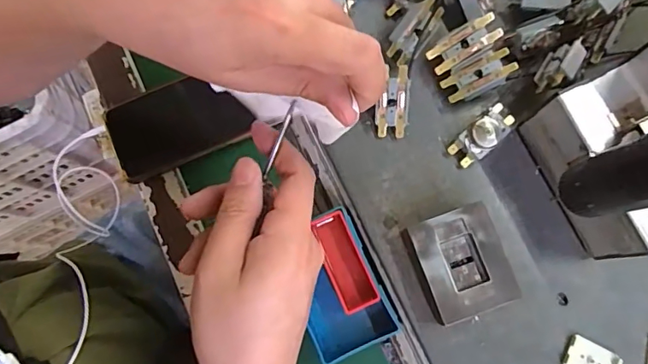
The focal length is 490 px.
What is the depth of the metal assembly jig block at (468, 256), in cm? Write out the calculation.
Opposite edges: (441, 215), (480, 313)
Physical size: about 8.5 cm
Size in pixels = sqrt((480 - 441)^2 + (313 - 215)^2) = 105 px
Depth = focal length * physical size / size in pixels = 490 * 8.5 / 105 = 39.7 cm
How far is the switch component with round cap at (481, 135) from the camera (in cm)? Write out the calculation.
Opposite edges: (458, 164), (513, 115)
Physical size: about 6.2 cm
Size in pixels = sqrt((513 - 458)^2 + (164 - 115)^2) = 74 px
Depth = focal length * physical size / size in pixels = 490 * 6.2 / 74 = 41.1 cm
